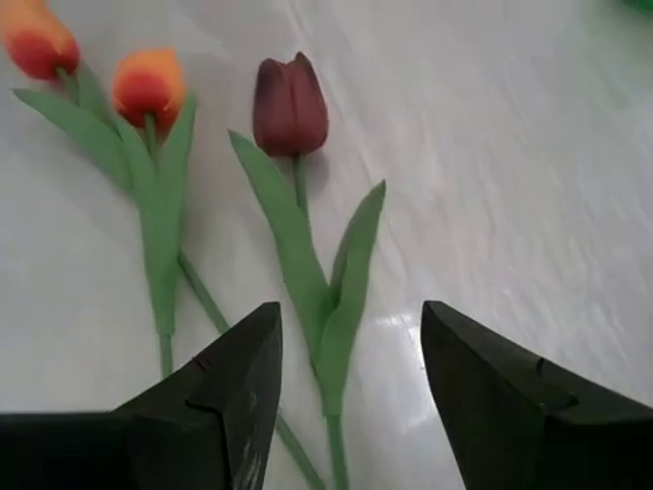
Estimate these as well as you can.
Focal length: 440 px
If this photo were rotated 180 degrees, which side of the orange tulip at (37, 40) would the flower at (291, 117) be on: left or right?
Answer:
left
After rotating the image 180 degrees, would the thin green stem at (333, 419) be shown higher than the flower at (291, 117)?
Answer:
yes
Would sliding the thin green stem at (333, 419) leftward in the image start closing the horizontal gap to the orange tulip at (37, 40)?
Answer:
yes
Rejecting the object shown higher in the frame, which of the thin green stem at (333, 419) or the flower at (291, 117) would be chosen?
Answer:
the thin green stem
